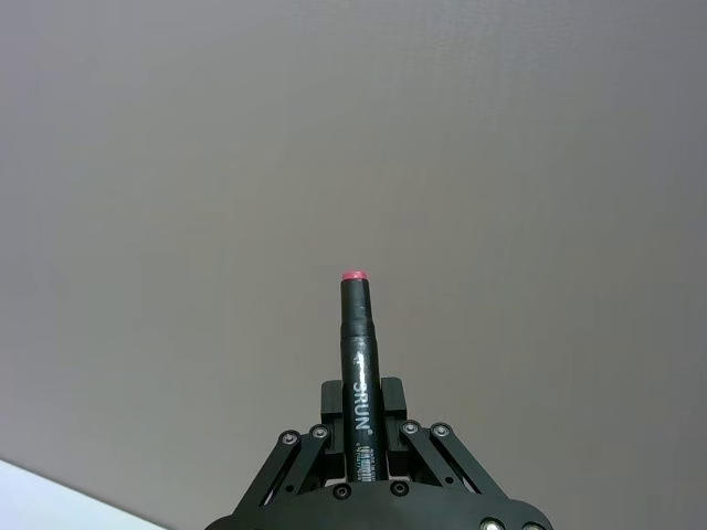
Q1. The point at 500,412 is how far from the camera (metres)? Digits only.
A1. 0.254

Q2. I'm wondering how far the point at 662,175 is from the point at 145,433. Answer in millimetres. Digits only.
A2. 383

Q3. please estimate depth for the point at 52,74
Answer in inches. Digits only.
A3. 12.0

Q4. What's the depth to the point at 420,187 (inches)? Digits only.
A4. 9.6

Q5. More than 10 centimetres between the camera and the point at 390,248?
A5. yes

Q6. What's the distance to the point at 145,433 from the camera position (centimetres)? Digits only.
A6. 34.1

